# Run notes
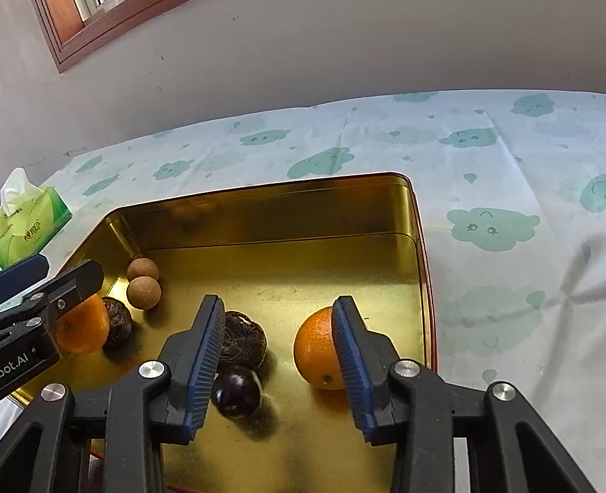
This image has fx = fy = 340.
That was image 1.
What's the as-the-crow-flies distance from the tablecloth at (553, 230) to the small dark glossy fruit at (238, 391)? Around 8.4 inches.
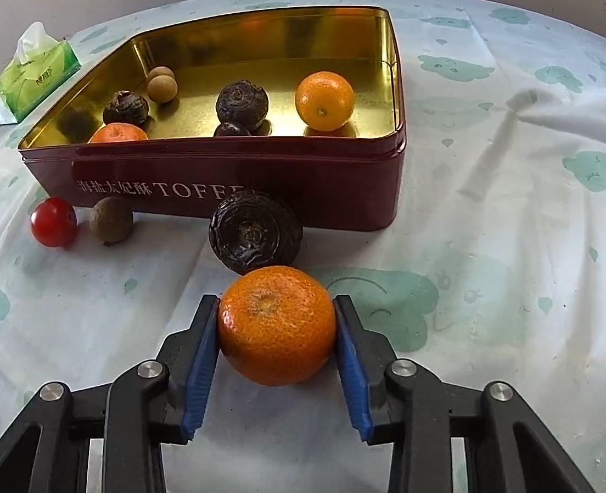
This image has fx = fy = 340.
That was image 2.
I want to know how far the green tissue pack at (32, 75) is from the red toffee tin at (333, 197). Around 17.5 inches.
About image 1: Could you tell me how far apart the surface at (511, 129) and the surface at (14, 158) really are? Around 65.2 inches.
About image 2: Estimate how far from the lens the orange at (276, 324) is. Around 3.9 inches.
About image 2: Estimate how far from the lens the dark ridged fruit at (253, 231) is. Around 5.2 inches.
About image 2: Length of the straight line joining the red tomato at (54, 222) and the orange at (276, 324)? Around 5.9 inches.
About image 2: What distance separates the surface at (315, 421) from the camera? Around 4.3 inches.
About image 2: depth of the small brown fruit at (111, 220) Around 6.1 inches.
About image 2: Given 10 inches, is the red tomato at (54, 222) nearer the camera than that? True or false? True.
